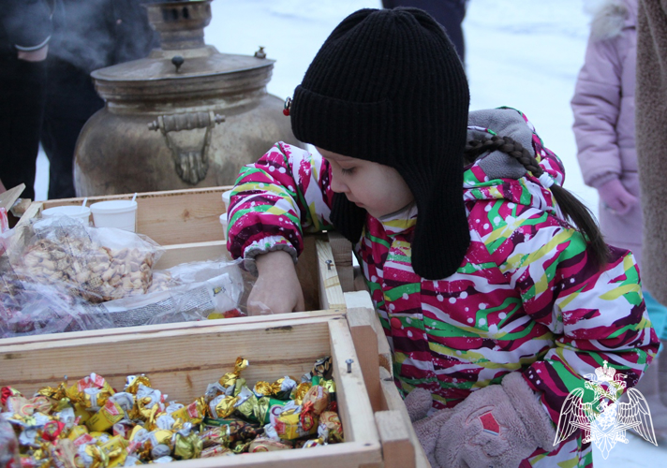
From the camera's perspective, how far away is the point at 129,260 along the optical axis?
3.82ft

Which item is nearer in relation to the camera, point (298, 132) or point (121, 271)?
point (298, 132)

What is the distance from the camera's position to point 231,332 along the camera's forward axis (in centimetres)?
88

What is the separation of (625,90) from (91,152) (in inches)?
72.7

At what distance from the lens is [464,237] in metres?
0.98

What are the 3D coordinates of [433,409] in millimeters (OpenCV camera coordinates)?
(188, 331, 1133)

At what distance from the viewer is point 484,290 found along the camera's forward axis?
3.28 feet

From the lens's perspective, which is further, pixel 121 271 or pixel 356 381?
pixel 121 271

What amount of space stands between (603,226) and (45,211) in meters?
1.88

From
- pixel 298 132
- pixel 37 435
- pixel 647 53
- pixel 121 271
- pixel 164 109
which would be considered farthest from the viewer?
pixel 164 109

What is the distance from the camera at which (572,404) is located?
95cm

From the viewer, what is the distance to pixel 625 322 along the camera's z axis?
0.91 metres

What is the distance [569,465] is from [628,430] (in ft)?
3.79

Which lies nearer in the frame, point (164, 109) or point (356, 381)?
point (356, 381)

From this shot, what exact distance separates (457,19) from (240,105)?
163 cm

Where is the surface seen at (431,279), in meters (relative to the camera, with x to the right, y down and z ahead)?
(0.16, 0.08, 1.01)

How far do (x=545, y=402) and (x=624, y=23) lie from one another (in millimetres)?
1580

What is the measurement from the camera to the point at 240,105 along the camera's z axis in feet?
6.82

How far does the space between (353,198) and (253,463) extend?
0.47m

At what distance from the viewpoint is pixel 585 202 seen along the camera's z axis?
1117 millimetres

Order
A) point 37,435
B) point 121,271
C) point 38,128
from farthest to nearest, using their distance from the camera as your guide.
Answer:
point 38,128 → point 121,271 → point 37,435

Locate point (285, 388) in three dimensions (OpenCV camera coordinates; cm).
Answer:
(-7, 22, 86)

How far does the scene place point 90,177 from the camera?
209 centimetres
